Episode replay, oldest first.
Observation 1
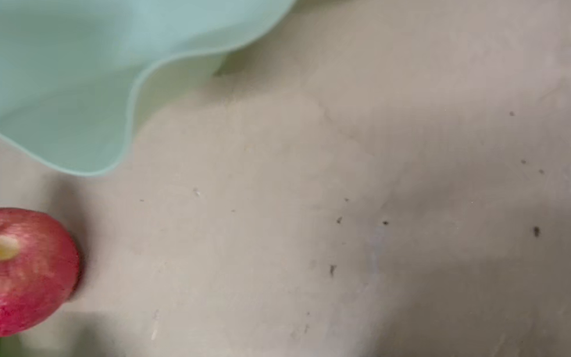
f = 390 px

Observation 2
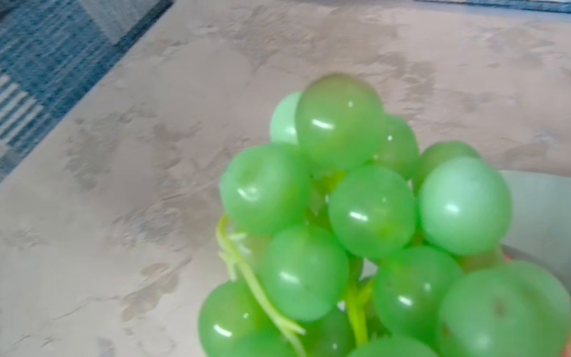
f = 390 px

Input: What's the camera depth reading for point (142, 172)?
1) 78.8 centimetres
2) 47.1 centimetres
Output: 2
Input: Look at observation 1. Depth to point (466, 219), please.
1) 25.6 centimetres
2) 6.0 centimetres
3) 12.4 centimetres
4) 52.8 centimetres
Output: 3
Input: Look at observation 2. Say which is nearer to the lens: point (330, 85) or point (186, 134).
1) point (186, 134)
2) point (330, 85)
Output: 2
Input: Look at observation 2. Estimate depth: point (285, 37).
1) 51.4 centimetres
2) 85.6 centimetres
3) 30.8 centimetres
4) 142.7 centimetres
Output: 1
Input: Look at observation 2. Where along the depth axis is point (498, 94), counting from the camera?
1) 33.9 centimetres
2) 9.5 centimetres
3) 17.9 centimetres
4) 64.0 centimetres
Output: 1
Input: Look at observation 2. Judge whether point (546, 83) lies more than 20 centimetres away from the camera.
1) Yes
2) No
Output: 1
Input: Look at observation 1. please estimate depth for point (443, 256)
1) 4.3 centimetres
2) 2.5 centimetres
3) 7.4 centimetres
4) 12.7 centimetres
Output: 4
